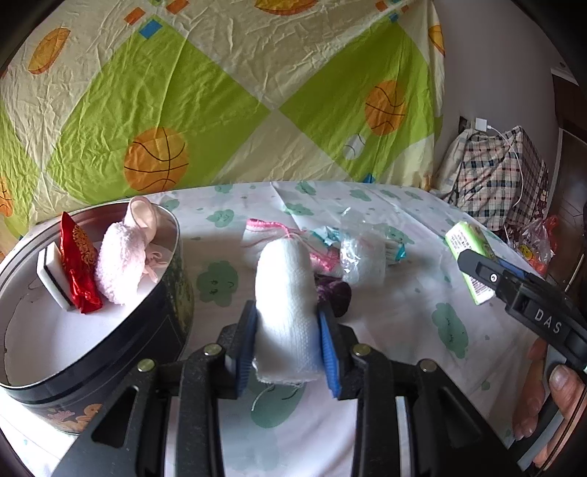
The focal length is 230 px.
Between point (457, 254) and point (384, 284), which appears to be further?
point (384, 284)

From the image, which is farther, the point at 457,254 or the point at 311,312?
the point at 457,254

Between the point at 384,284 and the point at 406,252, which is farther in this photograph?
the point at 406,252

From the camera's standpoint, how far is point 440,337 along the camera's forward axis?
165 millimetres

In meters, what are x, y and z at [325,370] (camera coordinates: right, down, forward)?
(0.018, 0.056, 0.093)

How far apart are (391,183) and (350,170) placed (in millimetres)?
152

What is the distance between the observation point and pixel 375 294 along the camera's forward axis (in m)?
0.215

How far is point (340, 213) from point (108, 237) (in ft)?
1.124

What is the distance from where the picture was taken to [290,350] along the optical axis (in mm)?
95

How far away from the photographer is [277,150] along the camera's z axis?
466mm

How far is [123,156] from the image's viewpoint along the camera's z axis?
1.109ft

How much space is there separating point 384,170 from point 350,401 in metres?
0.590

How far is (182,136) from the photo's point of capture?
14.39 inches

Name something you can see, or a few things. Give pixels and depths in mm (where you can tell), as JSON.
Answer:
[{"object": "round dark tin", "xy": [158, 323], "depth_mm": 118}, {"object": "pink-edged cloth", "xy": [261, 231], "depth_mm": 215}, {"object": "white-and-black block", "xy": [53, 281]}, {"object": "white knit roll", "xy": [286, 290], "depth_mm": 110}, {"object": "fluffy pink sock", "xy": [121, 264], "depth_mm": 153}, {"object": "red foil packet", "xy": [79, 262]}]

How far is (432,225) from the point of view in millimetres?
377

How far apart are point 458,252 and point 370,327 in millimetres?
101

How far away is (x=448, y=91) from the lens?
45.8cm

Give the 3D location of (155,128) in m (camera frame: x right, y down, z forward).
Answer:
(-0.256, -0.237, 0.332)
